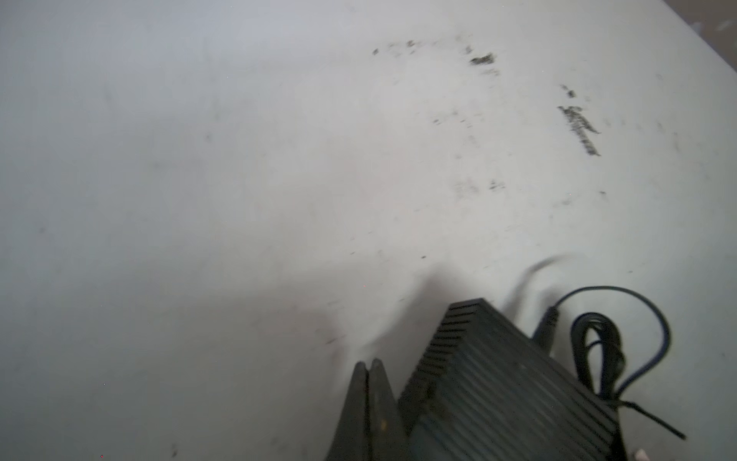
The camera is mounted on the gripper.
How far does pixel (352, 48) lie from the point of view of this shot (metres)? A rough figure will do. About 0.16 metres.
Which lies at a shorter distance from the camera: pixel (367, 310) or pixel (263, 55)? Pixel (367, 310).
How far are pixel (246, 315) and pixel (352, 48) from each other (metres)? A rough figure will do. About 0.16 metres.
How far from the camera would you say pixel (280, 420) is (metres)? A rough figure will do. About 0.09 metres.
